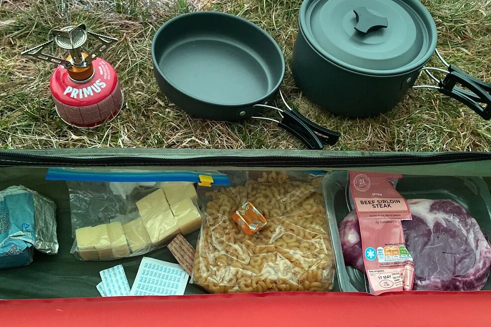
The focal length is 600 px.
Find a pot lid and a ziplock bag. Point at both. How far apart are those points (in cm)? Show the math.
Pot lid: at (368, 26), depth ≈ 75.7 cm
Ziplock bag: at (130, 209), depth ≈ 73.7 cm
Offset in the image plane ≈ 37.2 cm
Depth offset = 75.7 - 73.7 = 2.0 cm
Straight-line distance = √(offset in the image plane² + depth offset²) = √(37.2² + 2.0²) = 37.3 cm
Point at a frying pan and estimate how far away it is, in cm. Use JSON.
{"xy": [226, 72], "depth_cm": 84.8}
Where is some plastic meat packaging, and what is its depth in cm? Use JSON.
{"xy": [434, 236], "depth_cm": 71.6}
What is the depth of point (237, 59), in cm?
86.2
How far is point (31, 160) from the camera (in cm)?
62.1
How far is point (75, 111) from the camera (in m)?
0.768
